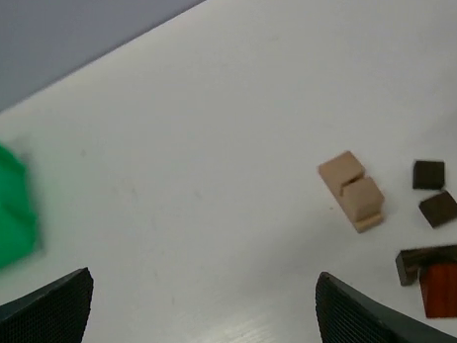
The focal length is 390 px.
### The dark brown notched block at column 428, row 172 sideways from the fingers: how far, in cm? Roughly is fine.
23 cm to the right

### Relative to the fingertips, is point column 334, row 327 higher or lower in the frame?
lower

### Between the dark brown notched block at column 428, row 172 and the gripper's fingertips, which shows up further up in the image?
the dark brown notched block at column 428, row 172

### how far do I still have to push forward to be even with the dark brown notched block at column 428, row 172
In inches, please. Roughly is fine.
9 in

